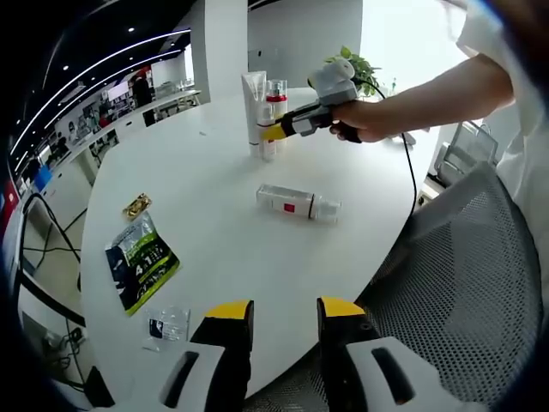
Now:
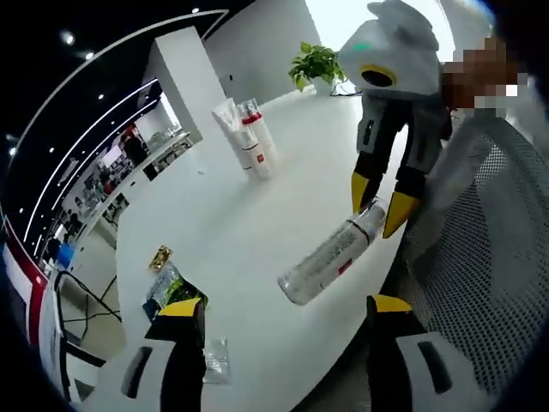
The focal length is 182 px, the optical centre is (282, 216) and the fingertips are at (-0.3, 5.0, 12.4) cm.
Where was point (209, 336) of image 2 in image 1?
[170, 302]
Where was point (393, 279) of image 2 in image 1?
[359, 299]
